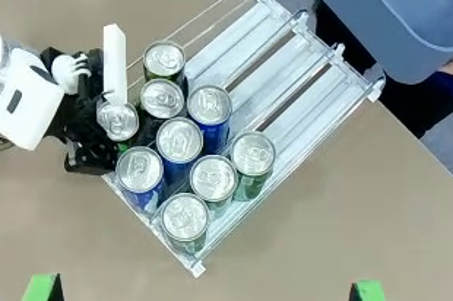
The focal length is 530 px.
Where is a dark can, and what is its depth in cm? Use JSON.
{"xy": [253, 152], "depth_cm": 57.9}
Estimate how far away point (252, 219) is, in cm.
69.5
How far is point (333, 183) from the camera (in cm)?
71.1
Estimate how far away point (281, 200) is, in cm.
70.3
